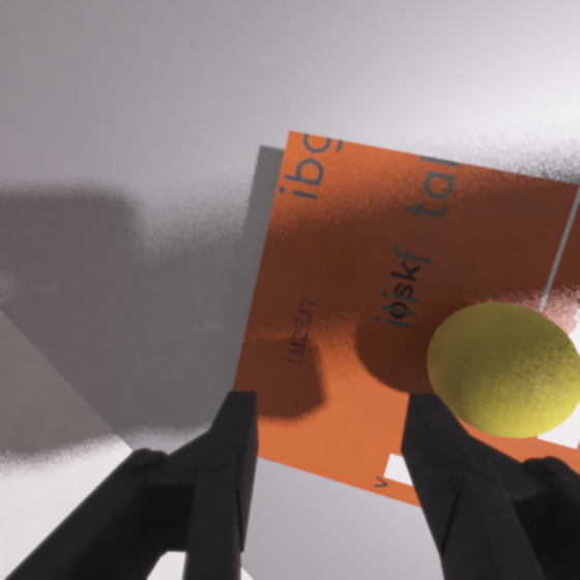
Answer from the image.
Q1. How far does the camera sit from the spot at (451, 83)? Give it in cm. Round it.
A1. 14

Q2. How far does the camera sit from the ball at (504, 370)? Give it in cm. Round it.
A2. 9

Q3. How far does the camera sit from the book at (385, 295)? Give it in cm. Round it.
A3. 13

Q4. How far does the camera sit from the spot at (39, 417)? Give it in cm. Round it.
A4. 18

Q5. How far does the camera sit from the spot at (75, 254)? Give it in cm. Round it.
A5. 17

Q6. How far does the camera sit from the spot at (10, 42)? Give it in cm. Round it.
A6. 17

